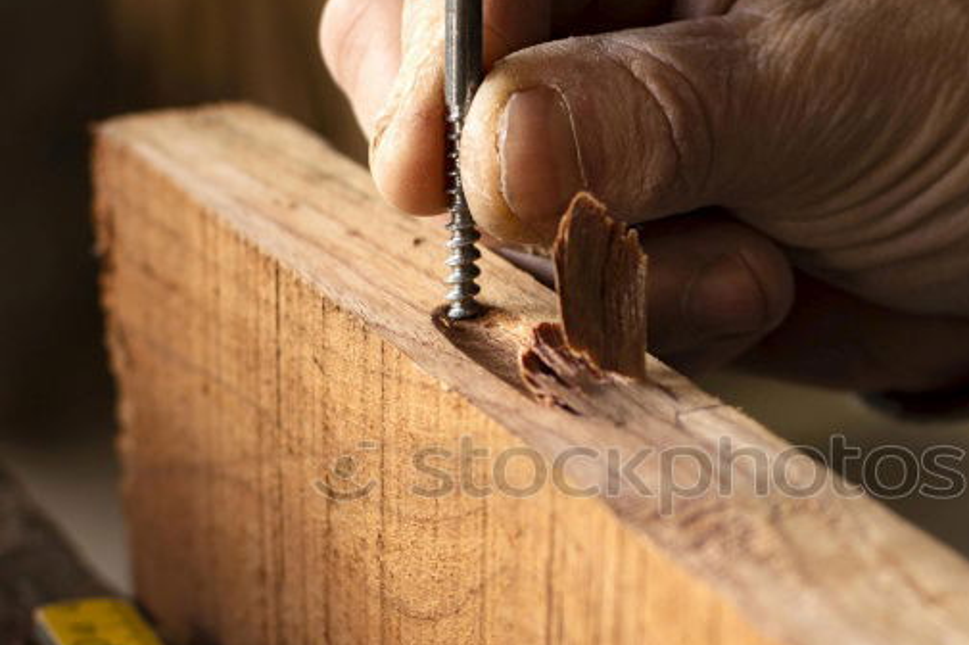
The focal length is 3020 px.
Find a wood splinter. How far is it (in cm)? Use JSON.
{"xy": [591, 306], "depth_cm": 33.5}
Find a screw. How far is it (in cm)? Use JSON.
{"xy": [463, 75], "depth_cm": 34.7}
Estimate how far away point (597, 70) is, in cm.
35.8
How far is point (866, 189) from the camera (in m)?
0.422
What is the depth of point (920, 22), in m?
0.408
